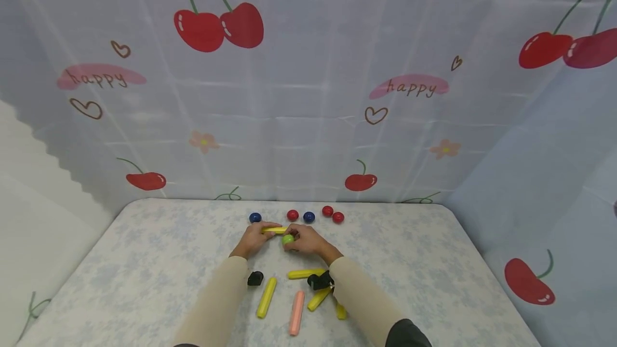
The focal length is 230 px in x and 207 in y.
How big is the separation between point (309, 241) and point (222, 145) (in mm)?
336

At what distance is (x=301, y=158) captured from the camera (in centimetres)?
60.4

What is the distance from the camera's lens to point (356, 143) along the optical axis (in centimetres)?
57.2

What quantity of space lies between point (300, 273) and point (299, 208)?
226 mm

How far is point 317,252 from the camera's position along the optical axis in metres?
0.52

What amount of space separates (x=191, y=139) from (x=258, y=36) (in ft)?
1.03

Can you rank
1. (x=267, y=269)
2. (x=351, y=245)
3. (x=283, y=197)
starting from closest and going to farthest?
(x=267, y=269)
(x=351, y=245)
(x=283, y=197)

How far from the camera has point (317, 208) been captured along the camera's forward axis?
0.72 metres

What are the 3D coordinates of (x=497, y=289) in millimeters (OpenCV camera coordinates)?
(439, 297, 528)

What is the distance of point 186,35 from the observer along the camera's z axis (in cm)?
39.2

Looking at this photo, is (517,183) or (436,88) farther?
(517,183)

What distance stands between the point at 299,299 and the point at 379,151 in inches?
17.11

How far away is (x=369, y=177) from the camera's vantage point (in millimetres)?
680

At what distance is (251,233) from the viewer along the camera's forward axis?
1.825ft

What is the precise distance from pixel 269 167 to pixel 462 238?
0.58 metres

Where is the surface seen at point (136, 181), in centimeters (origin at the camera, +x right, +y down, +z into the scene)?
(-48.8, 2.7, 65.9)

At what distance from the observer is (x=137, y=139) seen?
0.55m

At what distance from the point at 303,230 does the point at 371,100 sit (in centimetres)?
36.4

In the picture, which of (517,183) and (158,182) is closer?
(517,183)

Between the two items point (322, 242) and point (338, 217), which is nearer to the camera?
point (322, 242)

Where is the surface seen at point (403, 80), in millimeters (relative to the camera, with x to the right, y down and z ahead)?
(196, -209, 463)

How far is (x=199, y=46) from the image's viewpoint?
0.40 metres

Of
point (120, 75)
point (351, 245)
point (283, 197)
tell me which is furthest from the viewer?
point (283, 197)
